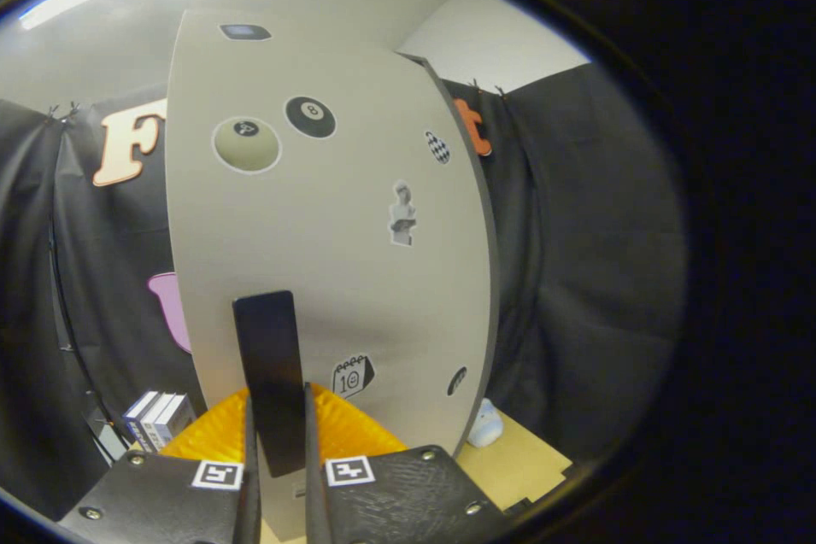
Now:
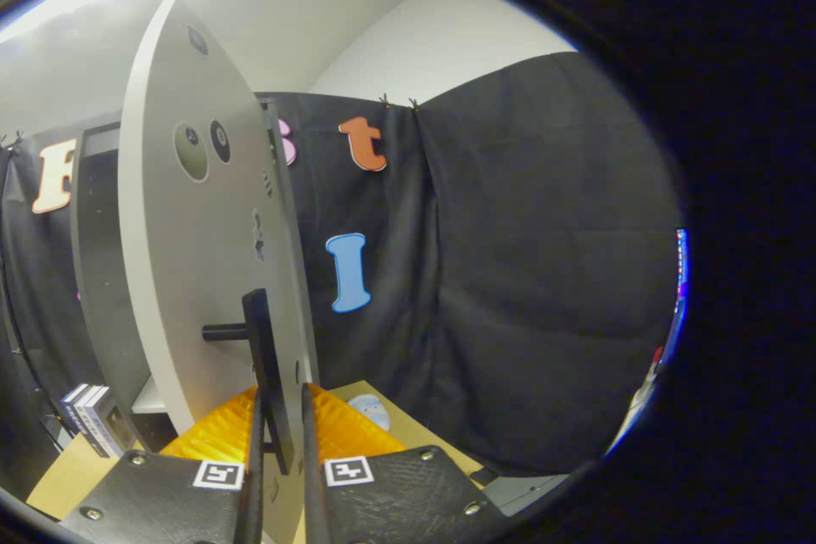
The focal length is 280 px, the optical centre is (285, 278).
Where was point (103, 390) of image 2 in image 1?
[178, 400]
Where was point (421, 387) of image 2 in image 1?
[509, 389]
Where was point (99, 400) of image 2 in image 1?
[173, 413]
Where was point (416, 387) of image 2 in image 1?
[506, 389]
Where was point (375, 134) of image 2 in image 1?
[477, 118]
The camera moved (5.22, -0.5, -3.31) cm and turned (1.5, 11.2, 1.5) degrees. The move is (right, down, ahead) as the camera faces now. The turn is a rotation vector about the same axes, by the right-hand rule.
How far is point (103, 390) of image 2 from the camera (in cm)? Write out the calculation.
Match in image 1: (178, 400)
Lens distortion: too large to triangulate
Depth by eye ~ 18.2 cm
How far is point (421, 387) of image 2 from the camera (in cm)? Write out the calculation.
Match in image 1: (509, 389)
Lens distortion: too large to triangulate
Depth by eye ~ 31.1 cm
